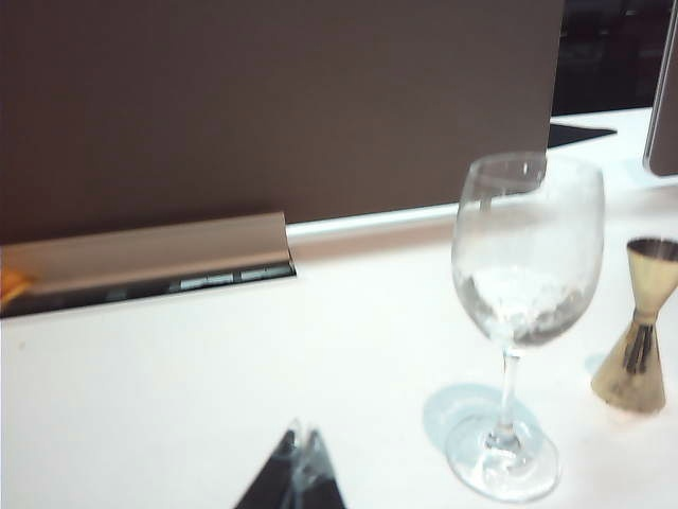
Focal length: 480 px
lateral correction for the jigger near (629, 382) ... right
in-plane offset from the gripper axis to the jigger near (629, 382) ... right 8 inches, down 7 inches
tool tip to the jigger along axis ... 8 inches
